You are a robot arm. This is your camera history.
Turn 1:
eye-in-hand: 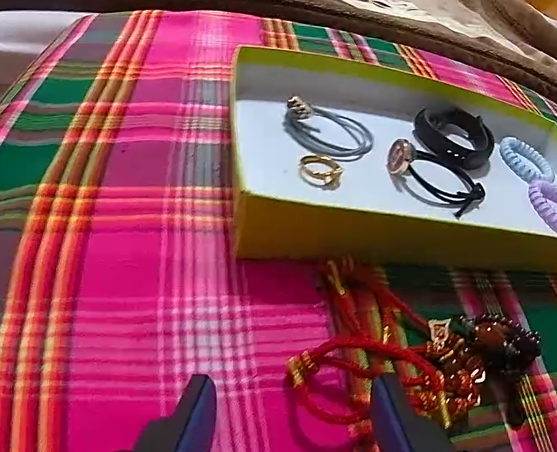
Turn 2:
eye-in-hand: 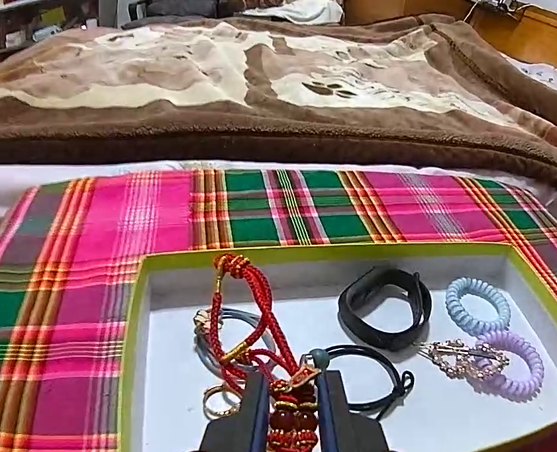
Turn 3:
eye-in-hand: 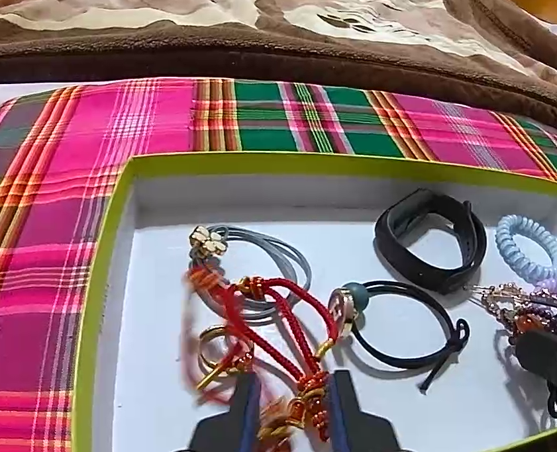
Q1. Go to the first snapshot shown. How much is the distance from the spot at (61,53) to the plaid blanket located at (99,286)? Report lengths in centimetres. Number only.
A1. 22.8

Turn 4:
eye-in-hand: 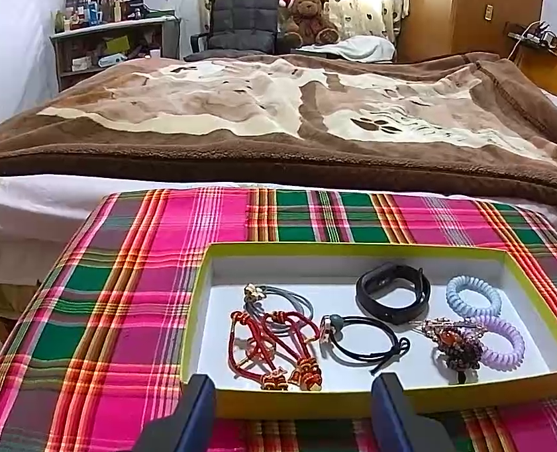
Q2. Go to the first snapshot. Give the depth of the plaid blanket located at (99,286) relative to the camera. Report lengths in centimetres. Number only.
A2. 14.3

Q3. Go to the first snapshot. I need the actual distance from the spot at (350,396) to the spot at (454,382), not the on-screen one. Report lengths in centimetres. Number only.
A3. 4.3

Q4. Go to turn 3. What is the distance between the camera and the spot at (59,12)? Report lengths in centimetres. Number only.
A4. 61.3

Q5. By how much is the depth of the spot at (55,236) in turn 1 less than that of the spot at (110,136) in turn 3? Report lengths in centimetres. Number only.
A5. 10.3

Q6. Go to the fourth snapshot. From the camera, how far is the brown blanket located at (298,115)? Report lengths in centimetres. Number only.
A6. 98.2

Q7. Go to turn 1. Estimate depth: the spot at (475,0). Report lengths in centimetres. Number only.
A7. 124.8

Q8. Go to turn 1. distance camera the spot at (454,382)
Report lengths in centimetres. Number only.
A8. 13.8

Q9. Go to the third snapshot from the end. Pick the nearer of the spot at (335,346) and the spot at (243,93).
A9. spot at (335,346)

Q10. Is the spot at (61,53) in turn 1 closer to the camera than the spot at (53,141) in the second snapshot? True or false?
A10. True.

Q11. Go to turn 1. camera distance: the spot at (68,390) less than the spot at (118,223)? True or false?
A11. True.

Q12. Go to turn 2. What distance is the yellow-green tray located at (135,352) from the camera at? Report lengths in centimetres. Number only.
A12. 19.9

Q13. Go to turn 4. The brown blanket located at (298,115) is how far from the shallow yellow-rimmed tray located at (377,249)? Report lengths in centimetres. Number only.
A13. 70.2

